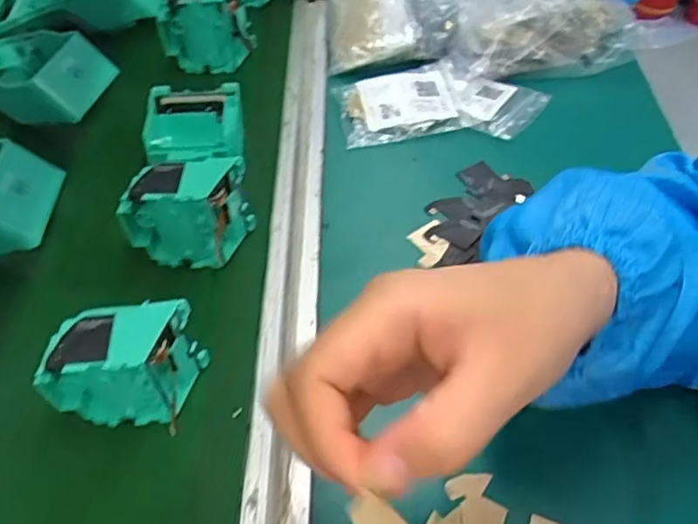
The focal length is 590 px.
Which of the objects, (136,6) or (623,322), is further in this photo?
(136,6)

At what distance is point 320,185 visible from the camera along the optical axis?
0.476 meters

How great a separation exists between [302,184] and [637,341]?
0.962ft

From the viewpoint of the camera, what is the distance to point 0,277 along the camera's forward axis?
434mm

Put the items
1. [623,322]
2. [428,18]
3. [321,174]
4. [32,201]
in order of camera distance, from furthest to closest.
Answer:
[428,18] → [321,174] → [32,201] → [623,322]

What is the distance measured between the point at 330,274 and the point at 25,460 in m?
0.223

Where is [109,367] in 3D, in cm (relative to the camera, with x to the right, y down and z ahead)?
(-12.3, 5.4, 30.3)

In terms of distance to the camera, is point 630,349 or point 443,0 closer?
point 630,349

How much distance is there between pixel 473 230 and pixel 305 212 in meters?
0.129

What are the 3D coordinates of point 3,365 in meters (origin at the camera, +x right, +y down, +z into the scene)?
(-0.230, 0.069, 0.393)

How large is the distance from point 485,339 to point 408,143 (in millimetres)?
341

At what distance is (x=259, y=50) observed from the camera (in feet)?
1.892

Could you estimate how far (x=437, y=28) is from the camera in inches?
21.61

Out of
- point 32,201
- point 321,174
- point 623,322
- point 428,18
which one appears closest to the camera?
point 623,322

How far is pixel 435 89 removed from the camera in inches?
20.80

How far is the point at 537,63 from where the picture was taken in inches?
21.72

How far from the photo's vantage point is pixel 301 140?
1.668ft

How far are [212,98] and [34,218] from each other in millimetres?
171

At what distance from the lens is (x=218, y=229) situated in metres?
0.411

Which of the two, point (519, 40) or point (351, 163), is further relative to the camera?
point (519, 40)

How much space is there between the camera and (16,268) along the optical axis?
0.442 meters

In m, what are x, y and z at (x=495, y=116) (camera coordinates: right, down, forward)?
(0.127, -0.127, 0.513)

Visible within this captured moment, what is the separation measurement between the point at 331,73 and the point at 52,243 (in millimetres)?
283
